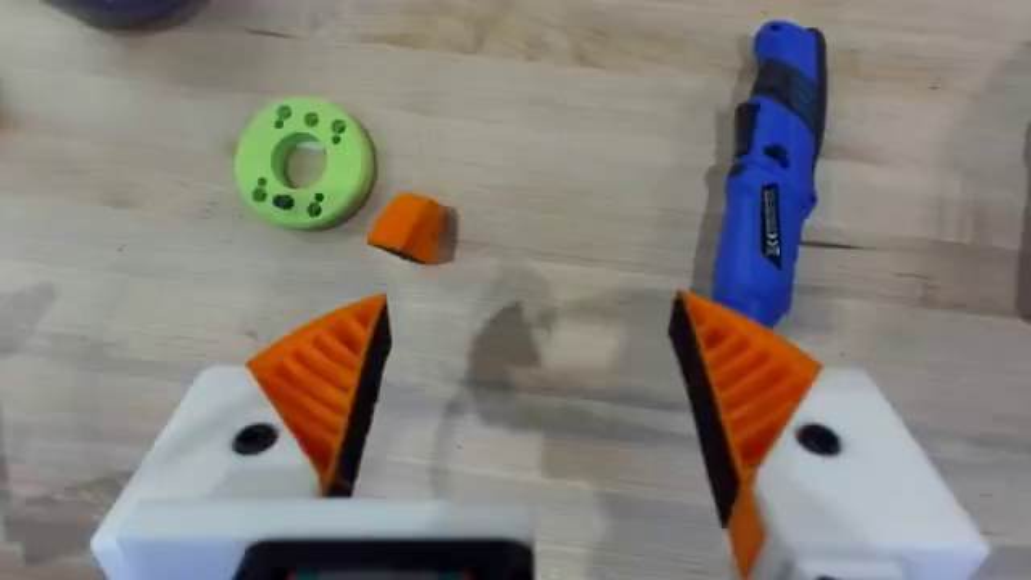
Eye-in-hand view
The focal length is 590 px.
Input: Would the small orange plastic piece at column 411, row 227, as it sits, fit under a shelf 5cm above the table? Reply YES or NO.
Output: NO
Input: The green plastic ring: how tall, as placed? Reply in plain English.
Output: It's 2.5cm tall.
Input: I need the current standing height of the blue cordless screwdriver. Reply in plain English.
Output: It's 4.4cm tall.
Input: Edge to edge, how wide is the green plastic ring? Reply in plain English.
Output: Maybe 9.2cm.
